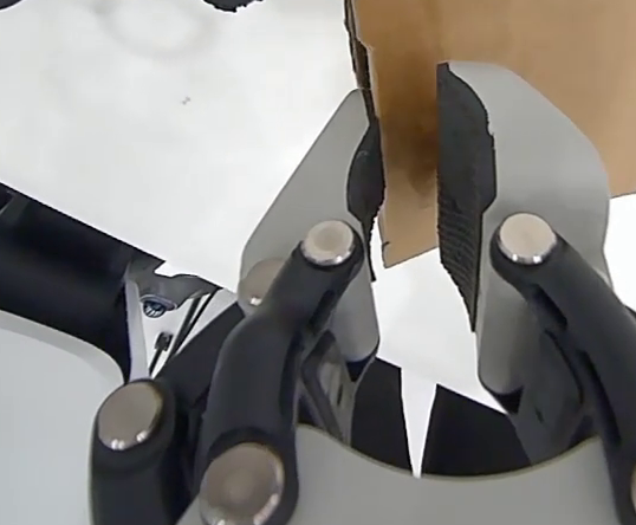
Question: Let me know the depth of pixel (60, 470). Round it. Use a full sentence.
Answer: In camera coordinates, pixel (60, 470) has a depth of 0.43 m.

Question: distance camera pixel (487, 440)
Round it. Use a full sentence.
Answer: From where the picture was taken, pixel (487, 440) is about 0.79 m away.

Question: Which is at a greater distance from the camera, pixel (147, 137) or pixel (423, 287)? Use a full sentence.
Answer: Out of pixel (147, 137) and pixel (423, 287), the one further from the camera is pixel (423, 287).

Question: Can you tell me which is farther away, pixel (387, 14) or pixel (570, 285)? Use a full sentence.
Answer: Comparing how far pixel (387, 14) and pixel (570, 285) are from the camera, the farther is pixel (387, 14).

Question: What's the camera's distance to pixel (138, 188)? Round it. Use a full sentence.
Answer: In this image, the depth of pixel (138, 188) is roughly 0.33 m.

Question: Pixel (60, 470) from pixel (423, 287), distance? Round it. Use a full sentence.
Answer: distance from pixel (60, 470) to pixel (423, 287) is roughly 0.24 m

